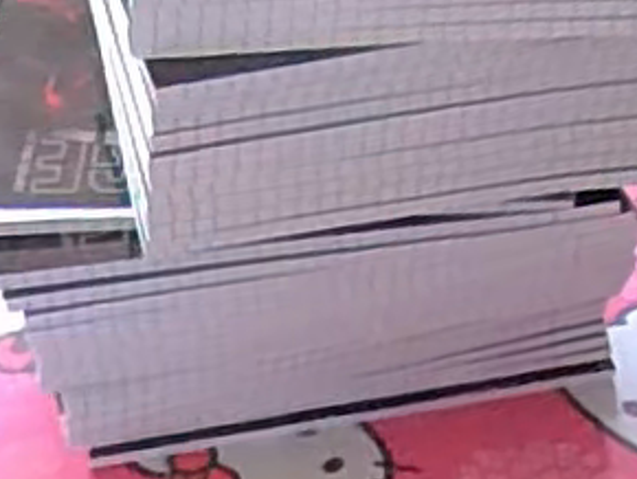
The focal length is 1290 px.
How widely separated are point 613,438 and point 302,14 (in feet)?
0.696

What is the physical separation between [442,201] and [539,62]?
0.052m

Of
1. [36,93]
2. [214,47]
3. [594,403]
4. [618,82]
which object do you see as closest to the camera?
[214,47]

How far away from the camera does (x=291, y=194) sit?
1.247ft

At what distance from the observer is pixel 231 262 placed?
390 millimetres

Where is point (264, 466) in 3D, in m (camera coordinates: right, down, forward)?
(-0.019, 0.080, 0.466)

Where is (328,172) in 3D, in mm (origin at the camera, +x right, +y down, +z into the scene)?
(3, -20, 379)

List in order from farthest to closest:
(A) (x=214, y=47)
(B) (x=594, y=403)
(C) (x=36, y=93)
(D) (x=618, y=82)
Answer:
1. (B) (x=594, y=403)
2. (C) (x=36, y=93)
3. (D) (x=618, y=82)
4. (A) (x=214, y=47)

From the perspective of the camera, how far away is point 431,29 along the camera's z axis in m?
0.362

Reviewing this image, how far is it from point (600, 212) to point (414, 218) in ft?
0.206

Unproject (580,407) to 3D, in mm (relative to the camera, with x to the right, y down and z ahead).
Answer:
(99, 63, 488)

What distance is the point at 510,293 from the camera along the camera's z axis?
435 mm

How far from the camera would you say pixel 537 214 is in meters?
0.406

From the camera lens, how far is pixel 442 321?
43.5cm

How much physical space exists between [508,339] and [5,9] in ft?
0.728

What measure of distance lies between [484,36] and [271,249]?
0.090 metres

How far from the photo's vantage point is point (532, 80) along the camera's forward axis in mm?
381

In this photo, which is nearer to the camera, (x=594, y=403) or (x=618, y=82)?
(x=618, y=82)

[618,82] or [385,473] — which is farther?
[385,473]

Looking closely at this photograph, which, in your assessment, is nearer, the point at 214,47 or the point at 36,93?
the point at 214,47

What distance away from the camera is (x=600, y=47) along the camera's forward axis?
14.88 inches

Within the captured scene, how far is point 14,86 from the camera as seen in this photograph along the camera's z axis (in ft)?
1.456

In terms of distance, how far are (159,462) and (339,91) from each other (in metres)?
0.169
